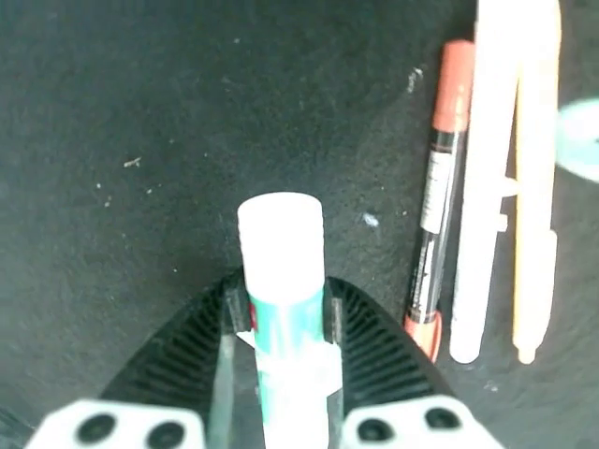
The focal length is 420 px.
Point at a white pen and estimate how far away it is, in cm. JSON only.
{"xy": [487, 177], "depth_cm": 14.6}
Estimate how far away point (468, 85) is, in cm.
13.6
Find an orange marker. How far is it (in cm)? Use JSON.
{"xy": [436, 201], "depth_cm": 15.2}
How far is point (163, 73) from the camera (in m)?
0.141
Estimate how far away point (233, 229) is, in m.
0.166
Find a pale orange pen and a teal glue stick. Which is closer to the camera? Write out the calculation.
Pale orange pen: pixel (535, 186), depth ≈ 14.7 cm
Teal glue stick: pixel (278, 267), depth ≈ 11.7 cm
Comparison: 11.7 < 14.7
Closer to the camera: teal glue stick
